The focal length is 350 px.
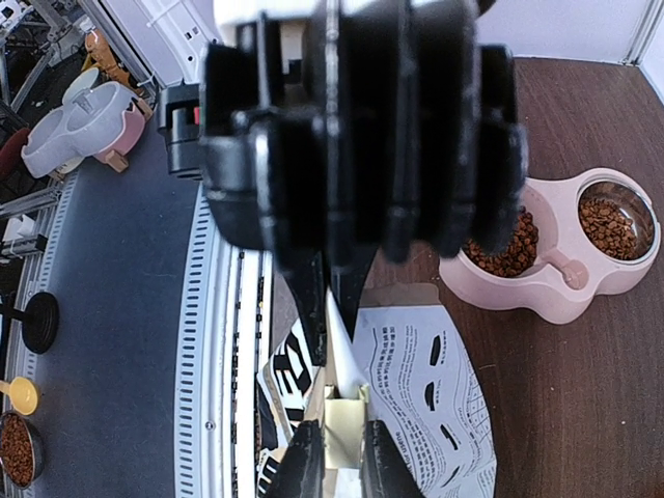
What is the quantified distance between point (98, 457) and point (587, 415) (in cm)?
63.8

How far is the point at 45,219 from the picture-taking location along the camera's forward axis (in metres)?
0.563

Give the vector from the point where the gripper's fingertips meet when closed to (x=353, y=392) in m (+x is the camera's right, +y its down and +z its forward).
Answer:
(0.004, -0.006, 0.018)

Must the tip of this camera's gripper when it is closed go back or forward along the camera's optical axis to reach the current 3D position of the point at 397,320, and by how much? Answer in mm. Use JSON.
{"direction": "forward", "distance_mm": 79}

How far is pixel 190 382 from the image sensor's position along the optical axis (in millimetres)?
388

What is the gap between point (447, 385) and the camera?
0.185 m

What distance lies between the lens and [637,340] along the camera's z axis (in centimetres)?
30.8

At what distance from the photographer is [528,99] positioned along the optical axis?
465 mm

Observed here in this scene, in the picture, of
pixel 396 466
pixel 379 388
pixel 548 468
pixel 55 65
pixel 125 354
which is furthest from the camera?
pixel 55 65

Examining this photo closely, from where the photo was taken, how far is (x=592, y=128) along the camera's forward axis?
426 mm

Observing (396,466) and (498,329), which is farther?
(498,329)

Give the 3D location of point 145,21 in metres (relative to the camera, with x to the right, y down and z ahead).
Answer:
(-0.341, -0.402, 0.475)

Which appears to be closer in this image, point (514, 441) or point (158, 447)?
point (514, 441)

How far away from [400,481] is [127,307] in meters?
0.500

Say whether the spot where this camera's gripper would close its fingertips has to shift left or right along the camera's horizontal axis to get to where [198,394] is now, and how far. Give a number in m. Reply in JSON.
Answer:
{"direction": "left", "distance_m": 0.170}

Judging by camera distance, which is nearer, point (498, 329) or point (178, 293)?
point (498, 329)

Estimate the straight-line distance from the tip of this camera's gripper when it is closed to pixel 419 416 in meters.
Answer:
0.088

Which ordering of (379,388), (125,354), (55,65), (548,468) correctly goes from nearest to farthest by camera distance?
(379,388)
(548,468)
(125,354)
(55,65)

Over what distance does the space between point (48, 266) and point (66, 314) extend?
5.26 inches

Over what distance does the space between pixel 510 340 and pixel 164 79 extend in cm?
74.8

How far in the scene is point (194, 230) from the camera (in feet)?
1.542

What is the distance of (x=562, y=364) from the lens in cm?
32.2

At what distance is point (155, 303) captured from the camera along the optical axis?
1.436ft

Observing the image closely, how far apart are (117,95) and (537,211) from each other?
0.673 m

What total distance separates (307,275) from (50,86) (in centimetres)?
399.2

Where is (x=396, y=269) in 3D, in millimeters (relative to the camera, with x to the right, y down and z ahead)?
(69, 26, 402)

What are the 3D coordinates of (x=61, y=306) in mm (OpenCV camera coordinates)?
(-471, 103, 469)
